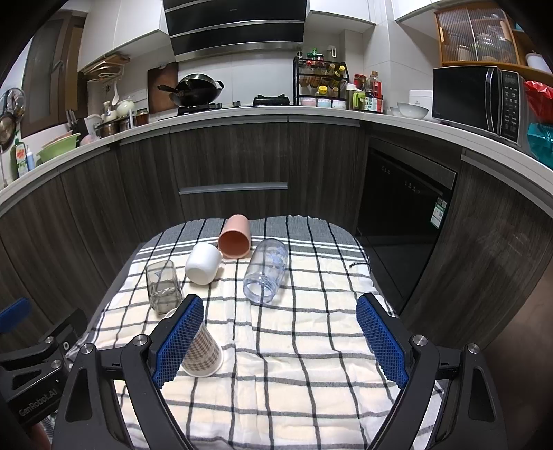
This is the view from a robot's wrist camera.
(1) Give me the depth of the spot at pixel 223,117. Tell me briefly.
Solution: The spot at pixel 223,117 sits about 33.2 in away.
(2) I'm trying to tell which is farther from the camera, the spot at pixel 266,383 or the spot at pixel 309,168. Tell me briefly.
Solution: That would be the spot at pixel 309,168.
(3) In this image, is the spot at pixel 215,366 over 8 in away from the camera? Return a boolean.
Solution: true
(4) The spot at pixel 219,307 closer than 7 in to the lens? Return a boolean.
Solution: false
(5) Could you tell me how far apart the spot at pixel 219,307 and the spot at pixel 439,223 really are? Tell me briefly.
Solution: Around 23.7 in.
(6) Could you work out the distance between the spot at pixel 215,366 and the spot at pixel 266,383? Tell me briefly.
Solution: Just about 3.0 in.
